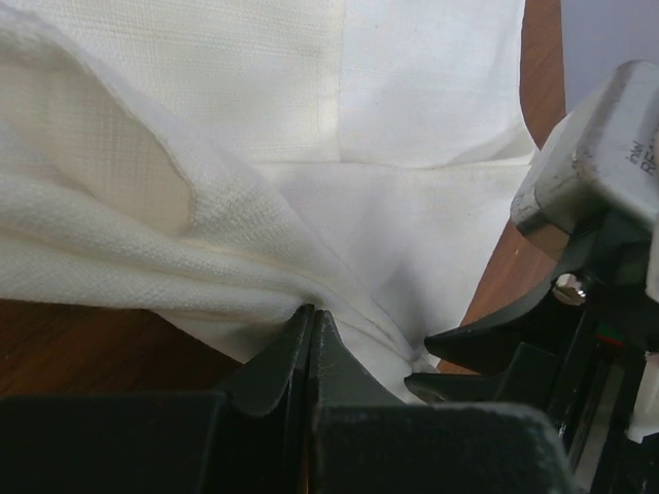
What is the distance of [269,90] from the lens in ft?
0.433

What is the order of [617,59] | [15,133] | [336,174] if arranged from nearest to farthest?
[15,133]
[336,174]
[617,59]

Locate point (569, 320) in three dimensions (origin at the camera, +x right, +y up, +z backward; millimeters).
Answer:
(81, -24, -139)

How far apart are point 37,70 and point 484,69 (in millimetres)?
217

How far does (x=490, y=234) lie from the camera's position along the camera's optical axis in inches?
9.55

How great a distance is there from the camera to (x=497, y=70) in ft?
0.782

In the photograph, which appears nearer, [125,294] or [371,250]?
[125,294]

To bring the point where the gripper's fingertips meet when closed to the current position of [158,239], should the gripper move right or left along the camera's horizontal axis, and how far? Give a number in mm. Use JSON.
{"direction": "left", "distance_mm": 36}

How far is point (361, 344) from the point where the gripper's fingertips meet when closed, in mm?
33

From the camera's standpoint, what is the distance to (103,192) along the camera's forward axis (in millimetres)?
95

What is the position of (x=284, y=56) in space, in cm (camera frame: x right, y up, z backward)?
(-1.7, 6.5, -13.3)

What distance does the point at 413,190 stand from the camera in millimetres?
195

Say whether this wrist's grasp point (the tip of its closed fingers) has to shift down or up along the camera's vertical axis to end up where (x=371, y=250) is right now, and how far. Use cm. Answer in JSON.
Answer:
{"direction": "up", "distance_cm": 2.4}

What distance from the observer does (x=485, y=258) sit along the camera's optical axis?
0.245 m

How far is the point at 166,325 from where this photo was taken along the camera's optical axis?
4.60 inches

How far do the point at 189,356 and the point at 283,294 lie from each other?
0.035 metres

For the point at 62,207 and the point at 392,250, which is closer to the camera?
the point at 62,207

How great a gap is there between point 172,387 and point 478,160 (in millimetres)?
198

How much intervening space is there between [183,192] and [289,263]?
4.5 centimetres

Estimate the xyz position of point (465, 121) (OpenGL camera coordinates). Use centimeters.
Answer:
(7.2, 7.1, -22.1)

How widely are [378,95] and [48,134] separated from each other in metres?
0.123

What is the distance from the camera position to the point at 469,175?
22.1cm

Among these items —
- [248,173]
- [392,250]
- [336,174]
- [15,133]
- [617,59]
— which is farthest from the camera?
[617,59]

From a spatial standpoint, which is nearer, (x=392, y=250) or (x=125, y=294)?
(x=125, y=294)

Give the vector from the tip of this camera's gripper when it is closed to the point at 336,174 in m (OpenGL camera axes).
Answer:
(0.008, 0.054, -0.011)

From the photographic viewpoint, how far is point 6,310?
0.295ft

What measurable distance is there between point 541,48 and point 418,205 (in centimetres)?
21.1
